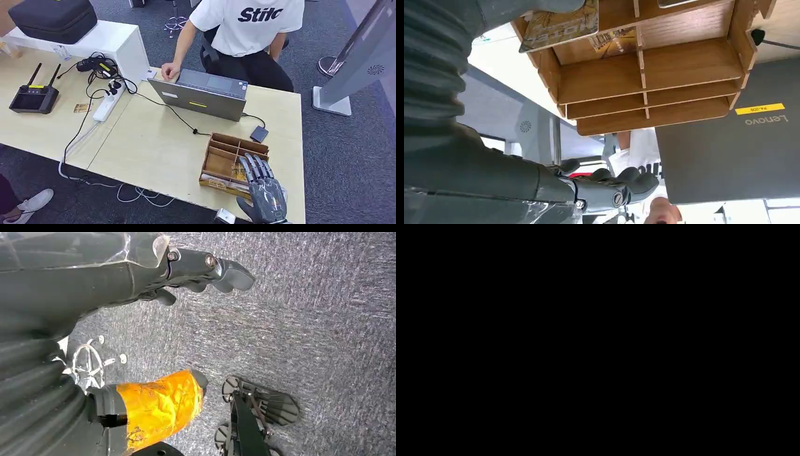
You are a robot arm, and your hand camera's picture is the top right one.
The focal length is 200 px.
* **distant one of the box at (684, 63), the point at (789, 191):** the point at (789, 191)
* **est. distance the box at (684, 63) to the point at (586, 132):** 143 mm
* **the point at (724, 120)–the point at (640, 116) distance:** 178 mm
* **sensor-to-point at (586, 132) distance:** 266 mm
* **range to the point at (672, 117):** 246 mm
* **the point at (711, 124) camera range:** 340 mm
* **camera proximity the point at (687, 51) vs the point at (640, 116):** the point at (687, 51)
